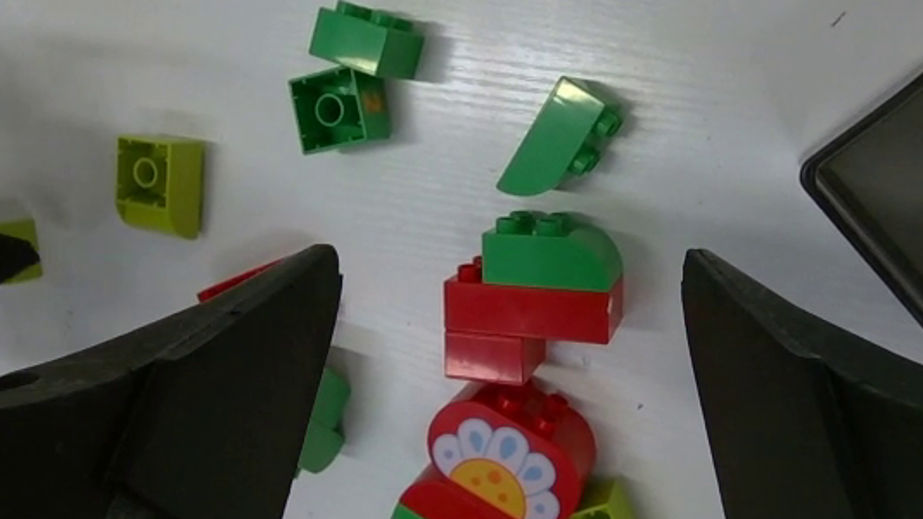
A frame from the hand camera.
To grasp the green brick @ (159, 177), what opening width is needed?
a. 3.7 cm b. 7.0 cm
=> a
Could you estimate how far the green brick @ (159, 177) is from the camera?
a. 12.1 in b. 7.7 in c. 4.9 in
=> a
